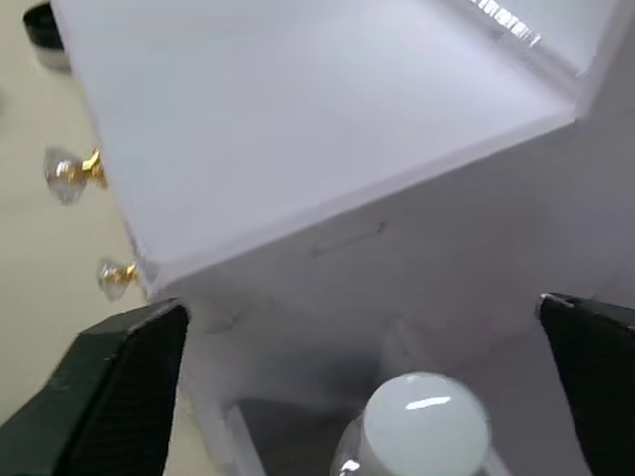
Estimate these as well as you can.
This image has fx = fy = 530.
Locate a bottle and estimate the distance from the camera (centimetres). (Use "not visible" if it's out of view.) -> (408, 463), 8.7 centimetres
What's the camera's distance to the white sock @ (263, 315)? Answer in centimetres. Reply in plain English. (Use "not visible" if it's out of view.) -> not visible
